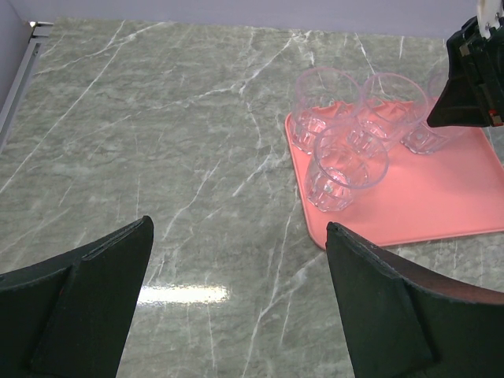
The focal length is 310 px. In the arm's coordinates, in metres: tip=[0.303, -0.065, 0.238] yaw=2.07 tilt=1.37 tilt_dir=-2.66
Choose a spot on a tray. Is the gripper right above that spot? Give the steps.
Tray: at (442, 194)
Where the gripper would land: (227, 300)
Offset right in the image ≈ 0.292 m
Offset up in the image ≈ 0.144 m
Image right, in the arm's axes = (cos(yaw), sin(yaw)) = (cos(2.07), sin(2.07)) = (-0.479, 0.878)
Image up, in the arm's axes = (-sin(yaw), cos(yaw)) = (-0.878, -0.479)
Move = offset right * image right + offset up * image up = 0.292 * (-0.479, 0.878) + 0.144 * (-0.878, -0.479) = (-0.266, 0.187) m
New position = tip + move = (0.303, -0.065) + (-0.266, 0.187) = (0.037, 0.122) m
Length of the move = sqrt((-0.266)^2 + 0.187^2) = 0.325 m
Lined up (within 0.02 m)? 0.325 >= 0.02, so no
